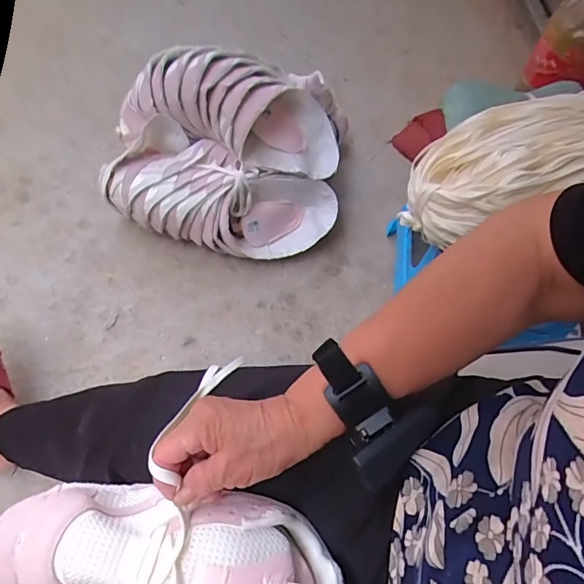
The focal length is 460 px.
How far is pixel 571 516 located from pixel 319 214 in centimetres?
74.2

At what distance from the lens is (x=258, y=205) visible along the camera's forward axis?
0.854 meters

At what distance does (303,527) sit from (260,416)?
0.380ft

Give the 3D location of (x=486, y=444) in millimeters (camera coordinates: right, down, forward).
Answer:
(127, 99, 297)

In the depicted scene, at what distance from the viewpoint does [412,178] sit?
0.619 metres

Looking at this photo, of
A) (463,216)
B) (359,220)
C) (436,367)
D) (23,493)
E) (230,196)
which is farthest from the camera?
(359,220)

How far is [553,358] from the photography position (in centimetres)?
43.5

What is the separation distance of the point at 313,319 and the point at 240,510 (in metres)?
0.524

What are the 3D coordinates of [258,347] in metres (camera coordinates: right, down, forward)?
(-0.056, 0.093, 0.772)

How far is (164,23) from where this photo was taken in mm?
1189

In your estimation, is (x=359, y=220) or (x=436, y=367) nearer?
(x=436, y=367)

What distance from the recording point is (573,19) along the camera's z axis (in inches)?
44.16

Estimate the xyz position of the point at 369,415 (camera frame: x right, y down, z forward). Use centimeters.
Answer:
(5.4, 8.6, 31.9)

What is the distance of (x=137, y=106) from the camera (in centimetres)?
84.7

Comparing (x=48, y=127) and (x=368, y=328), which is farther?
(x=48, y=127)

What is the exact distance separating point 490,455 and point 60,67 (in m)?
1.401

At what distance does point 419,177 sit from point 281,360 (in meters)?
0.367

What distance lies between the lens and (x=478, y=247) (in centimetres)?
28.9

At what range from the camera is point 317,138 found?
2.928ft

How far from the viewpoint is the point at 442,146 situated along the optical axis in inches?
24.26

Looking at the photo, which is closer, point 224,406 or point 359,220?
point 224,406

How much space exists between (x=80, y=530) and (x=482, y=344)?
0.985 feet

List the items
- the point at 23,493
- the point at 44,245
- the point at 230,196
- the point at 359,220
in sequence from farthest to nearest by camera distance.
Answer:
the point at 359,220 > the point at 44,245 > the point at 230,196 > the point at 23,493
